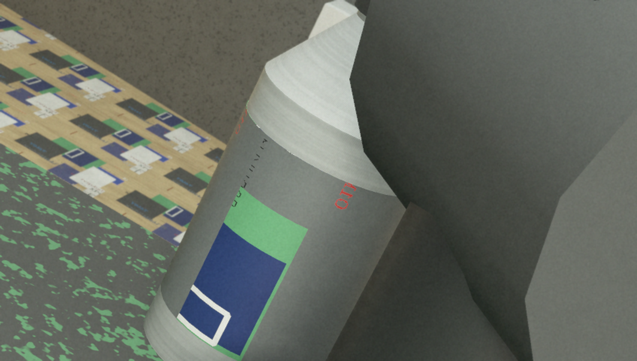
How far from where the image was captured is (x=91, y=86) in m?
2.89

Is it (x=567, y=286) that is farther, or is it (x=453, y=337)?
(x=453, y=337)

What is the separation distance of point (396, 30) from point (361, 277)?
126mm

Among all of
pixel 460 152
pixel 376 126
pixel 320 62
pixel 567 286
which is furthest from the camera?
pixel 320 62

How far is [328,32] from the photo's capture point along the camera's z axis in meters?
0.45

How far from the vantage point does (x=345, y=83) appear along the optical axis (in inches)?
16.98

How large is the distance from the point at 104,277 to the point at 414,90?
0.20m

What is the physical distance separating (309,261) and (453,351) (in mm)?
122

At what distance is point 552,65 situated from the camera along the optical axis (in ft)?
0.96

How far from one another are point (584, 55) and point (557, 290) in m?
0.05

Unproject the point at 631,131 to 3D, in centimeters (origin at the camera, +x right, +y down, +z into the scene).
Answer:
(6.1, -0.9, 27.0)

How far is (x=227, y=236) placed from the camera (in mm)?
447

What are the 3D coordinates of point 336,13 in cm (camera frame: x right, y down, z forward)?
(3.4, -32.4, 271.1)

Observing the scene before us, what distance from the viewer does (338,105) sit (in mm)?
429

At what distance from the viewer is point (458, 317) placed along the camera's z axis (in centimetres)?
32.4

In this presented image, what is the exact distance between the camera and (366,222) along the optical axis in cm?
44.1

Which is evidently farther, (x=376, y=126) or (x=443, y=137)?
(x=376, y=126)
